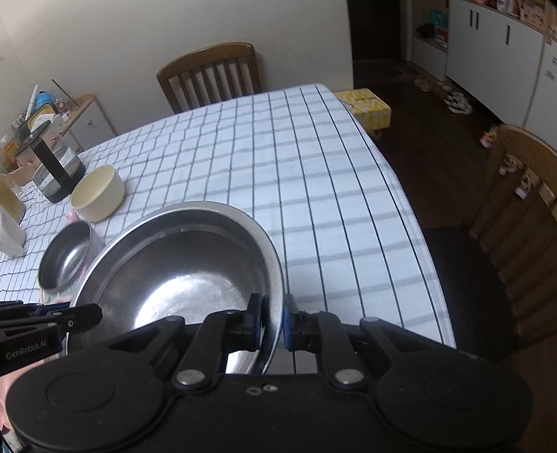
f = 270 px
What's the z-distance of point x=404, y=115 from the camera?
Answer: roughly 175.3 centimetres
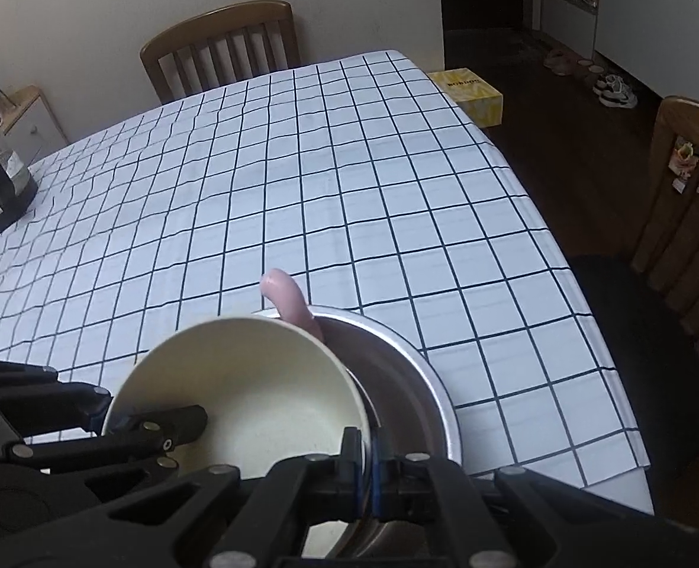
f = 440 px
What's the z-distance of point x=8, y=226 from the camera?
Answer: roughly 54.4 centimetres
